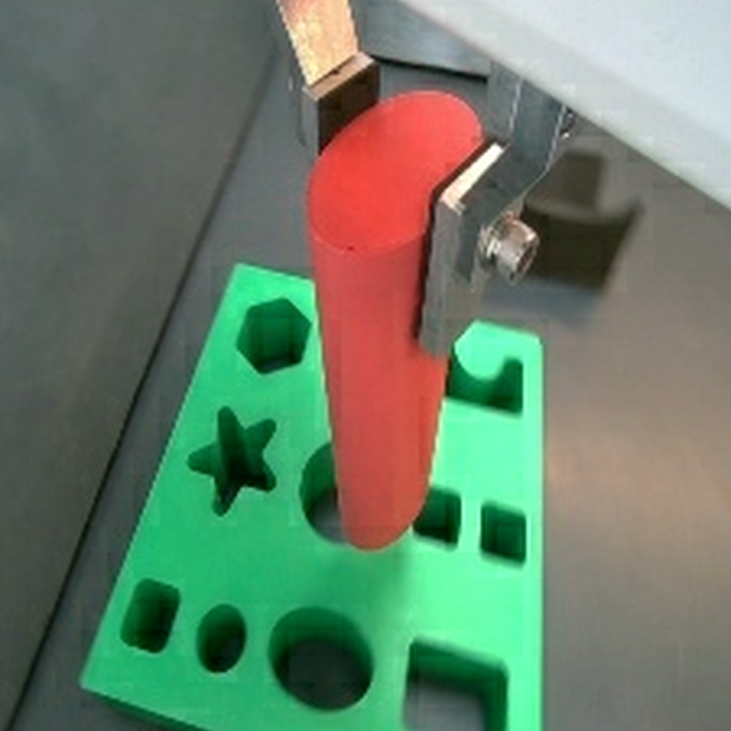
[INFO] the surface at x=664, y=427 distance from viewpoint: 40 centimetres
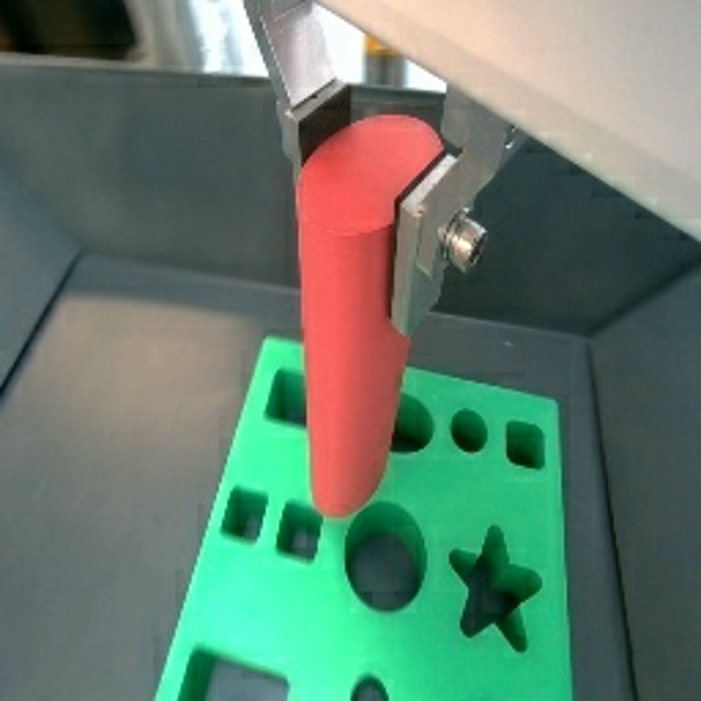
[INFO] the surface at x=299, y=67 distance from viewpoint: 12 centimetres
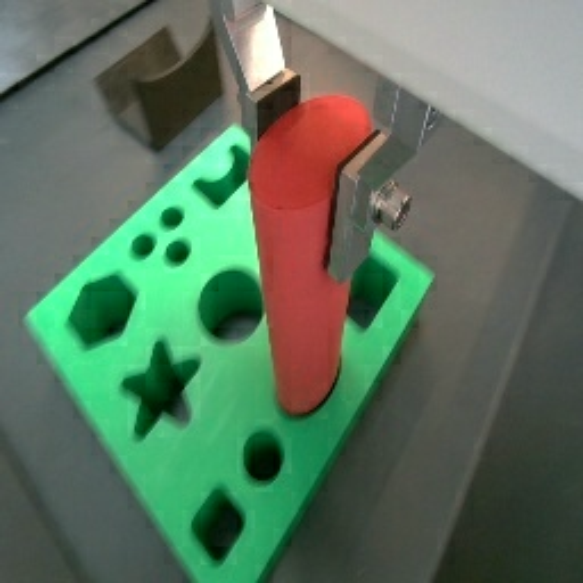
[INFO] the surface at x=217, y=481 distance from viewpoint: 22 centimetres
